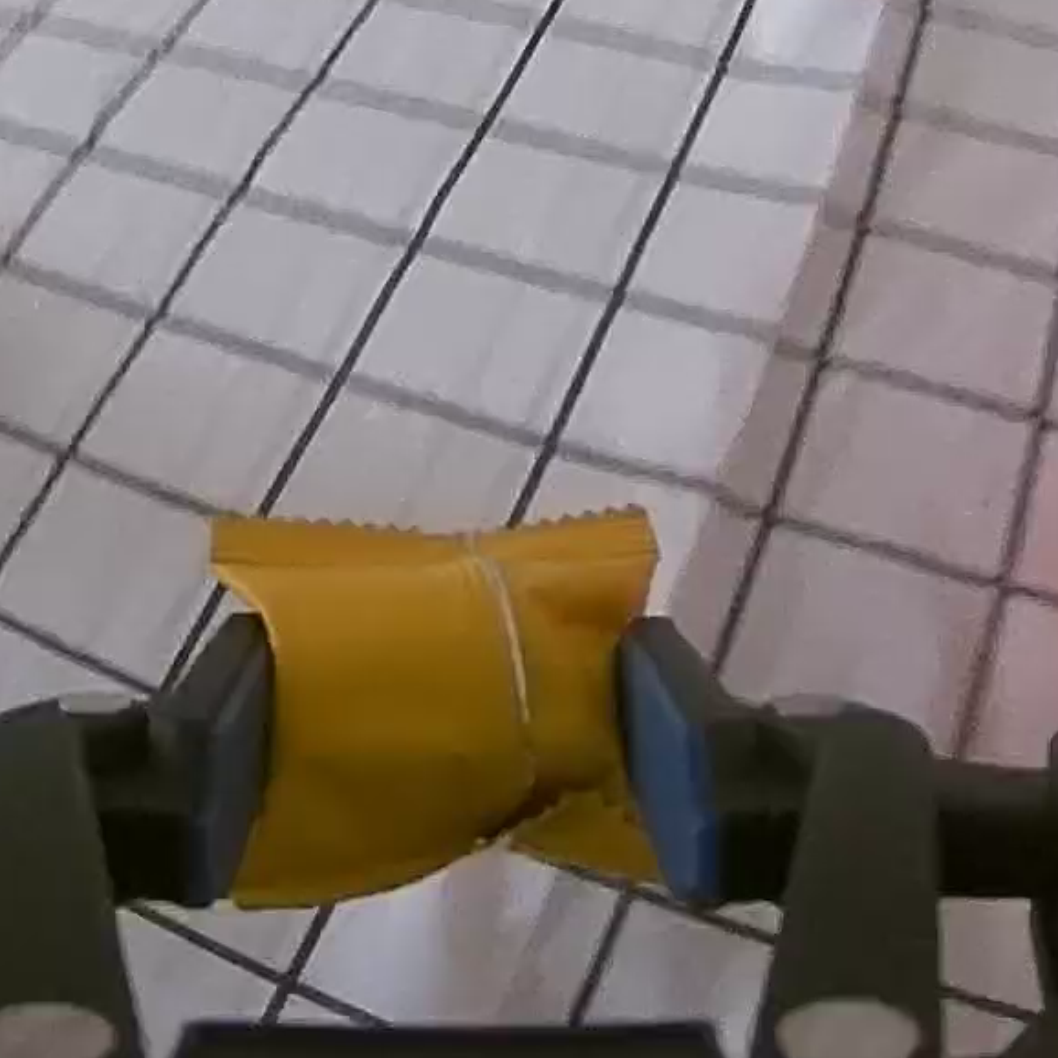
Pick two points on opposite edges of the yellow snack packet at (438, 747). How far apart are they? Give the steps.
True span ≈ 3.5 cm
Opposite edges: (433, 536), (441, 867)
Apparent span = sqrt((441 - 433)^2 + (867 - 536)^2) = 331 px
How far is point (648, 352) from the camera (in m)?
0.28
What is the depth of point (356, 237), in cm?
30.5
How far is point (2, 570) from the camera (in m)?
0.27
